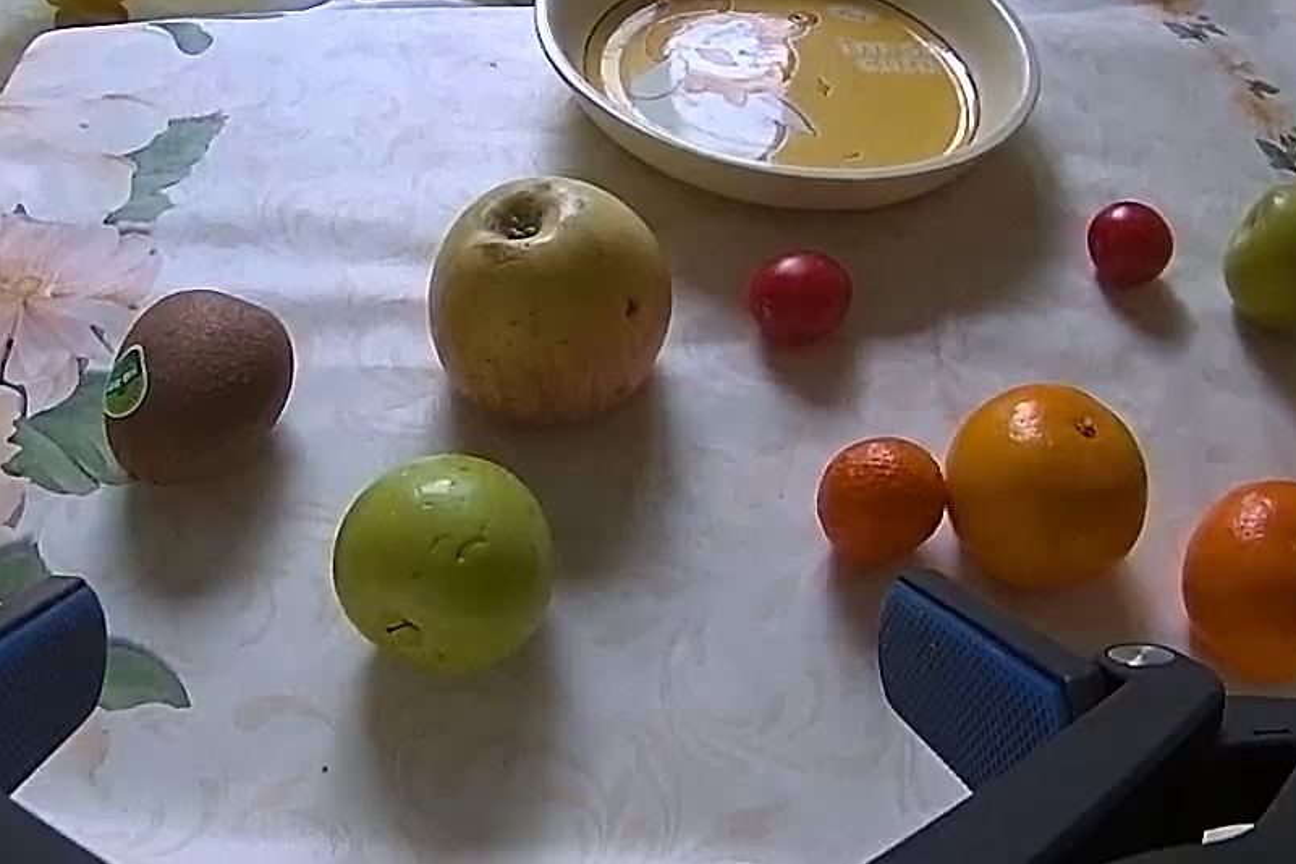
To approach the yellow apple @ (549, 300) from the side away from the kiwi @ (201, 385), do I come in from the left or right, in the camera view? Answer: right
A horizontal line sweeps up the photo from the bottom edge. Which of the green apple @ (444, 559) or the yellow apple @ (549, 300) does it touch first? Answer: the green apple
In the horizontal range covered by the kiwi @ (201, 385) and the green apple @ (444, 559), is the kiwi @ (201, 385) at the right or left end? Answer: left
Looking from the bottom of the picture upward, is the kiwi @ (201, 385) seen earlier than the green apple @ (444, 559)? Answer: no
